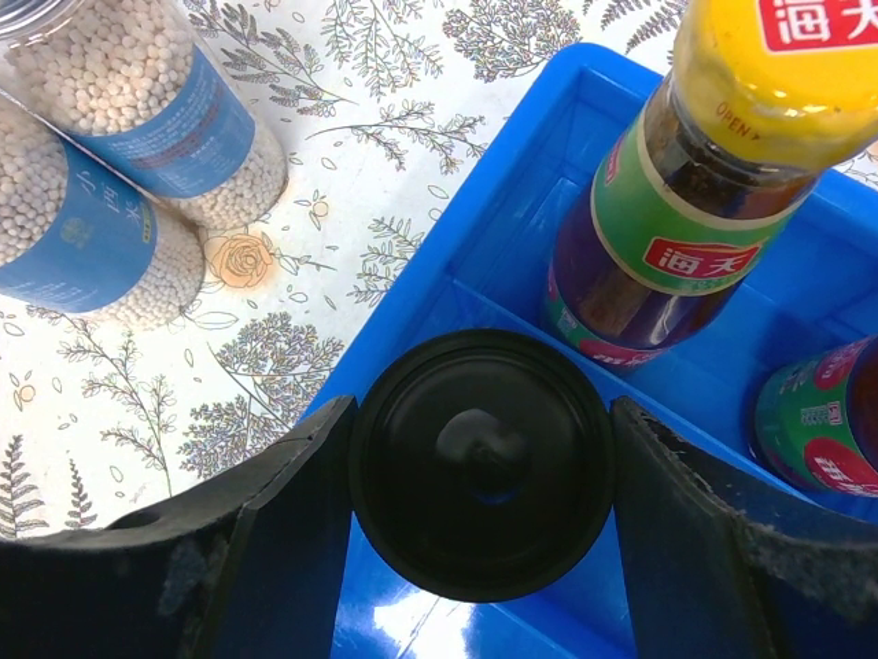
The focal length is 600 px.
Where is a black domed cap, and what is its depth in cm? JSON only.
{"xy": [483, 446], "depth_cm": 12.4}
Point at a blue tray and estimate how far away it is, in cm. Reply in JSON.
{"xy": [863, 268], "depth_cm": 20.5}
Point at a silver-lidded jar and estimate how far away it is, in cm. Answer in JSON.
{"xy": [26, 223], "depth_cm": 18.0}
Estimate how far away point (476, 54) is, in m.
0.295
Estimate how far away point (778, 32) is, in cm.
7.4
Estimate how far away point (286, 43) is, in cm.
30.0
